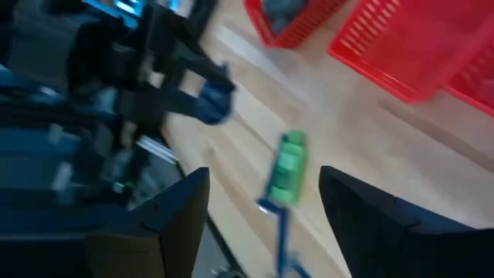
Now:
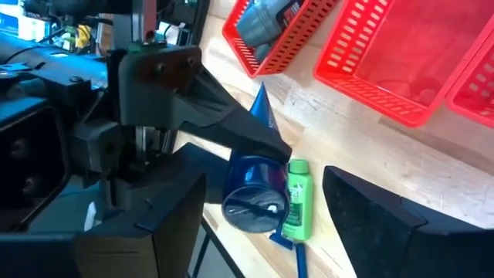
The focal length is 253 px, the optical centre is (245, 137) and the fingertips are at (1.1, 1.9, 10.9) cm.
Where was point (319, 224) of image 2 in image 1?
[306, 191]
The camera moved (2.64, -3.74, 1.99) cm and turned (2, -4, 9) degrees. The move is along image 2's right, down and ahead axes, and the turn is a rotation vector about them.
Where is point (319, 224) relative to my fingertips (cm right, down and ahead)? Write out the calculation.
In image 1: (306, 191)
Lens distortion: small
Without the rotation = (306, 191) rotated by (-2, 4, -9) degrees = (334, 190)
Shift in y = 190 - 224 = -34 px
Pixels from centre = 190 - 137 = 53 px
Depth = (focal length * move down - pixels from centre * move ahead) / shift = (253 * (-3.74) - 53 * 1.99) / (-34) = (-946.22 - 105.47) / (-34) = -1051.69 / (-34) = 30.9 cm
Right of the camera ~ 9.2 cm
Down from the camera ~ 10.7 cm
Offset = (right, down, depth) - fingertips = (9.2, 10.7, 30.9) - (1.1, 1.9, 10.9) = (8.1, 8.8, 20.0) cm
If I closed now, would that point be between the fingertips? no
